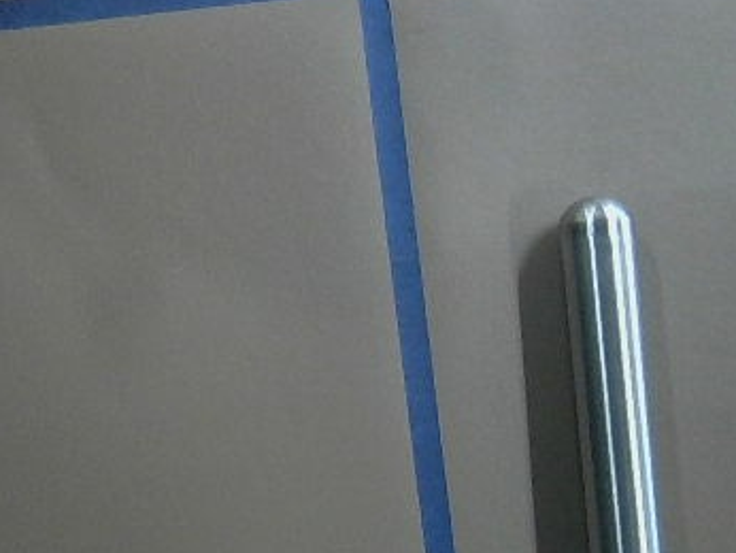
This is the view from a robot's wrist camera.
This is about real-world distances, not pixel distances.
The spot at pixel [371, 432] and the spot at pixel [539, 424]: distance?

About 5.6 centimetres

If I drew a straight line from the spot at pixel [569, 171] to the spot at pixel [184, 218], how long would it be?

About 12.8 centimetres

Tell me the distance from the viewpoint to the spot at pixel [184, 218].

About 32.1 centimetres

